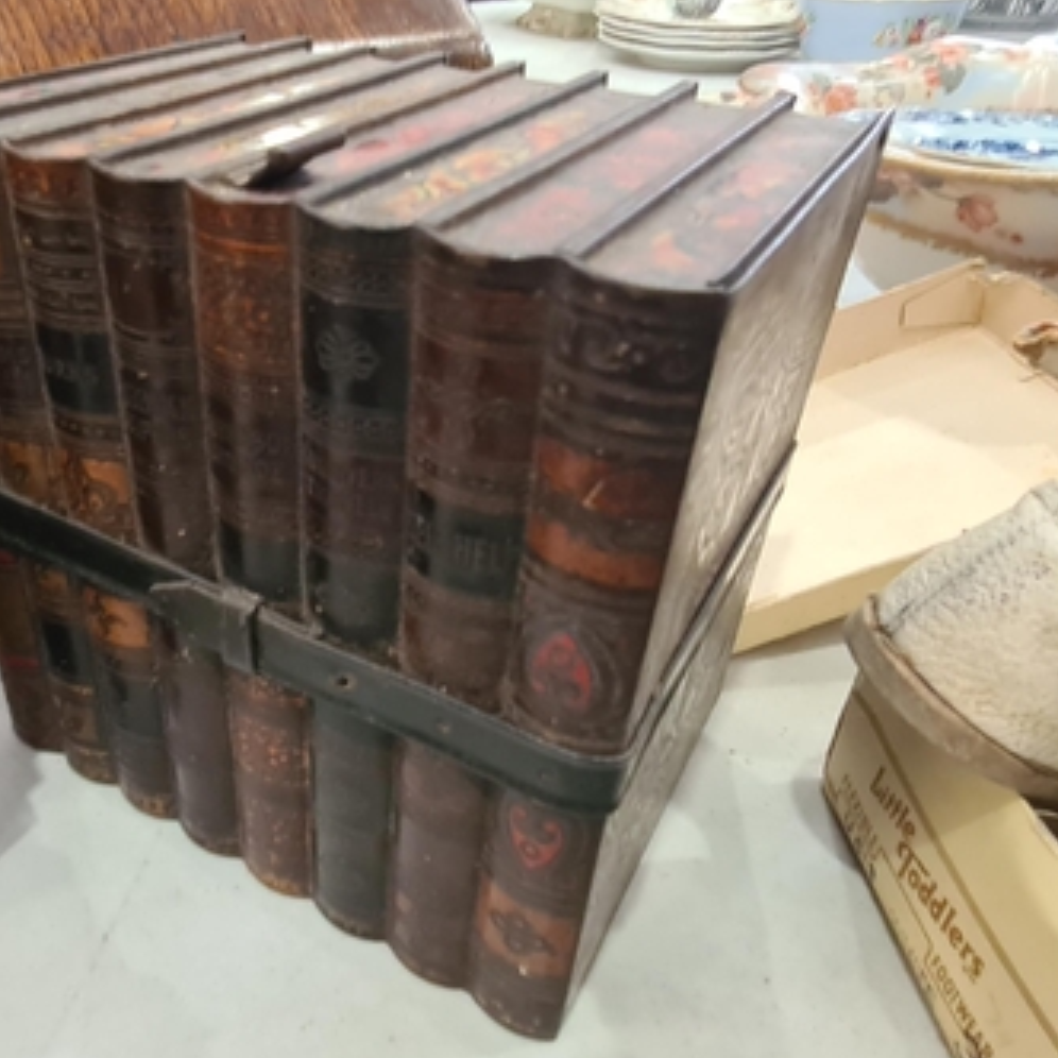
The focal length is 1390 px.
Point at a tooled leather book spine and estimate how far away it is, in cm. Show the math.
Pixel: (460, 568)
Endpoints: (428, 976), (479, 262)
Size in pixels = √((479 - 428)² + (976 - 262)²) = 716 px
Physical size ≈ 13.0 cm
Distance = focal length × physical size / size in pixels = 1390 × 13.0 / 716 = 25.2 cm
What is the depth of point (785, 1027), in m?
0.309
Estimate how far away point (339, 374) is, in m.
0.254
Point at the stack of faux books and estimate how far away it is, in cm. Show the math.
Pixel: (368, 450)
Endpoints: (43, 78), (664, 795)
Size in pixels = √((664 - 43)² + (795 - 78)²) = 949 px
Physical size ≈ 18.9 cm
Distance = focal length × physical size / size in pixels = 1390 × 18.9 / 949 = 27.7 cm
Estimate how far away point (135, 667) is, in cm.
33.5
